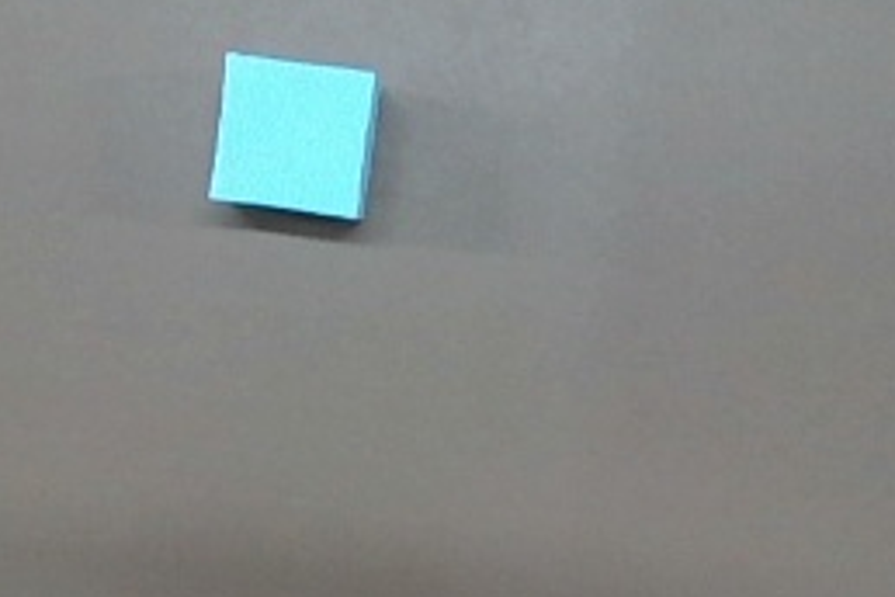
gripper opening for the blue block: 6.3 centimeters
